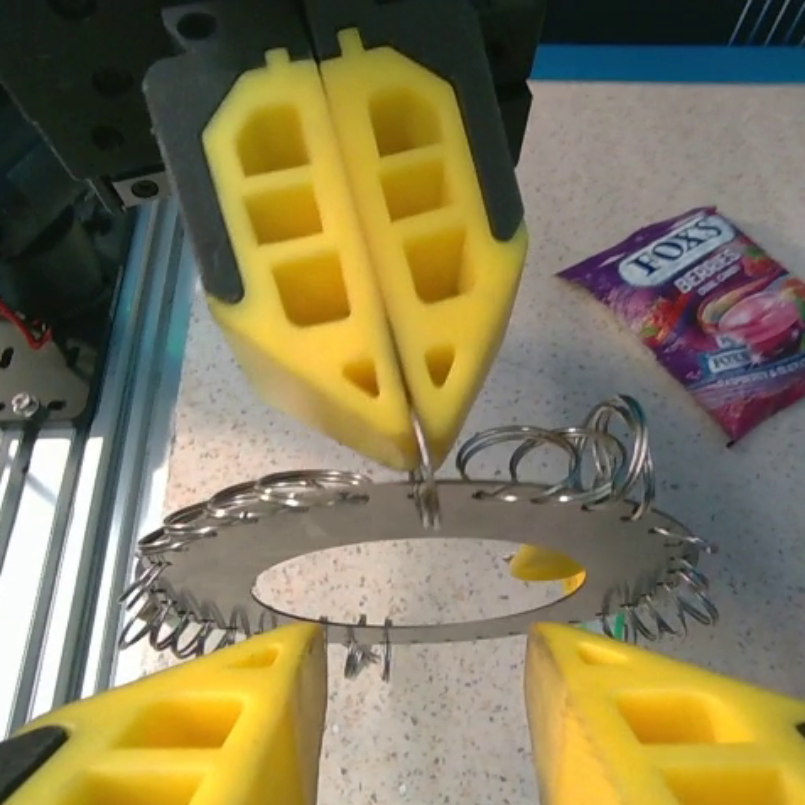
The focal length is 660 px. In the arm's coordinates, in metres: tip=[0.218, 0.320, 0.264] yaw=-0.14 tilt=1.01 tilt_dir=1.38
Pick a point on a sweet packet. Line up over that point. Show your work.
Sweet packet: at (748, 338)
Spot straight below the gripper: (385, 767)
Gap right in the image ≈ 0.221 m
Gap up in the image ≈ 0.235 m
Image right, in the arm's axes = (cos(yaw), sin(yaw)) = (cos(-0.14), sin(-0.14)) = (0.990, -0.140)
Image up, in the arm's axes = (-sin(yaw), cos(yaw)) = (0.140, 0.990)
Move = gap right · image right + gap up · image up = 0.221 · (0.990, -0.140) + 0.235 · (0.140, 0.990) = (0.252, 0.202) m
Target = tip + move = (0.218, 0.320) + (0.252, 0.202) = (0.470, 0.522) m
Distance to move = √(0.252² + 0.202²) = 0.323 m
Lined up before moving (within 0.02 m)? 0.323 ≥ 0.02, so no
